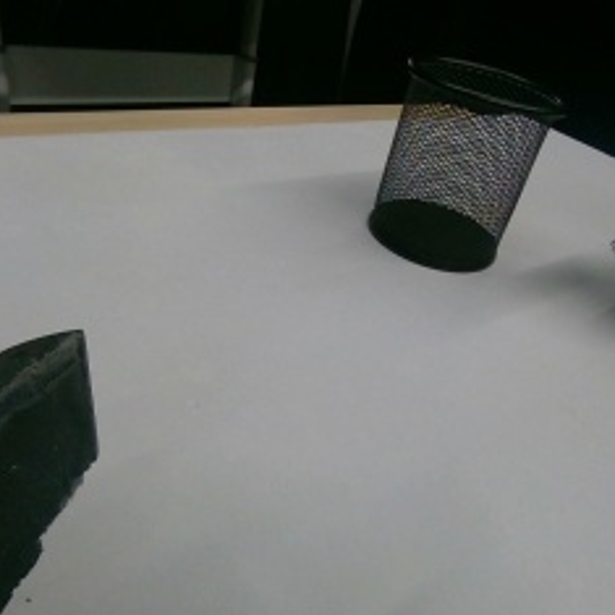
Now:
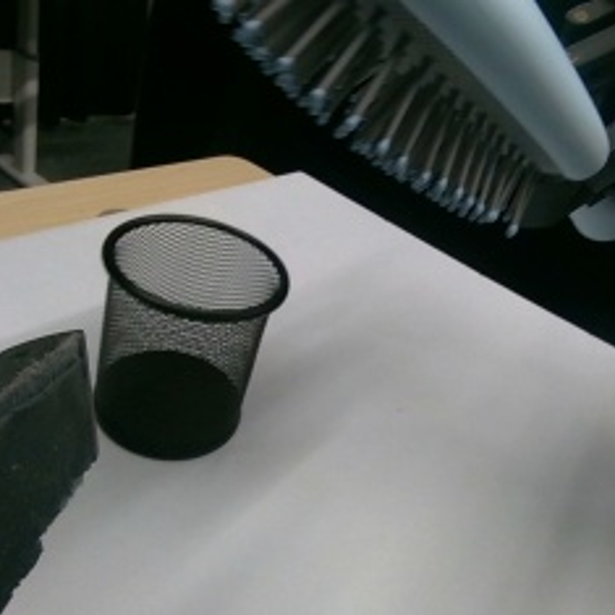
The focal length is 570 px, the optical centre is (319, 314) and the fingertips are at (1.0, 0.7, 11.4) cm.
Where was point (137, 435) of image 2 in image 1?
[407, 244]
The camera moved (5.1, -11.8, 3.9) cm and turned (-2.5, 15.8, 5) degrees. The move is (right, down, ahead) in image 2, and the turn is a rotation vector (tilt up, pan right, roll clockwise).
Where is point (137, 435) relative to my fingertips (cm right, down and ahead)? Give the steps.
Match in image 1: (407, 244)
Lens distortion: small
Without the rotation = (407, 244) rotated by (2.5, -15.8, -5) degrees = (241, 218)
Parallax in y = 218 - 435 = -217 px
Pixels from centre = 218 - 314 = -96 px
Depth = (focal length × move down - pixels from centre × move ahead) / parallax = (570 × (-11.8) - (-96) × 3.9) / (-217) = (-6726 - (-374.4)) / (-217) = -6351.6 / (-217) = 29.3 cm
Right of the camera = (x - centre x) × depth / focal length = (137 - 319) × 29.3 / 570 = -9.4 cm
Down from the camera = (y - centre y) × depth / focal length = (435 - 314) × 29.3 / 570 = 6.2 cm
From the fingertips = (right, down, depth) - fingertips = (-9.4, 6.2, 29.3) - (1.0, 0.7, 11.4) = (-10.4, 5.5, 17.9) cm
Between the fingers? no
